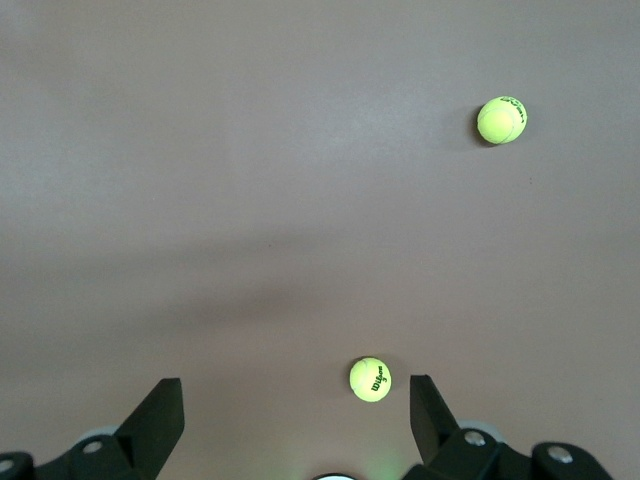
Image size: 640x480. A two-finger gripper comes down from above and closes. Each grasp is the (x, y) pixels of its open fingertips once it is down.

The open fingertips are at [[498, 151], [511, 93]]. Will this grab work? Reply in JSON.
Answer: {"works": true}

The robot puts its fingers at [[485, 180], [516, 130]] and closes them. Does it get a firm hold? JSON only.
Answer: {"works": false, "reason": "finger_hits_object"}

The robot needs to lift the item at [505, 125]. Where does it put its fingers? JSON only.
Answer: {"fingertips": [[493, 92], [504, 150]]}

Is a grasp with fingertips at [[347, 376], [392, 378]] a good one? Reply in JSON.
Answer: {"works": true}

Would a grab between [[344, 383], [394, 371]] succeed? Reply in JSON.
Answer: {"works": true}

